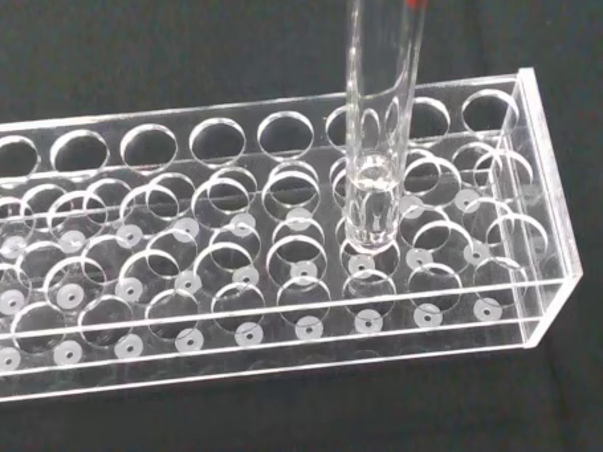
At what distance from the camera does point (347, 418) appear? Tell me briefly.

That's 12.2 inches.

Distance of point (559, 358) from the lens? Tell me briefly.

Roughly 12.4 inches from the viewpoint.

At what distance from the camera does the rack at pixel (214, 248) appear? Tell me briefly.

It's 12.9 inches away.

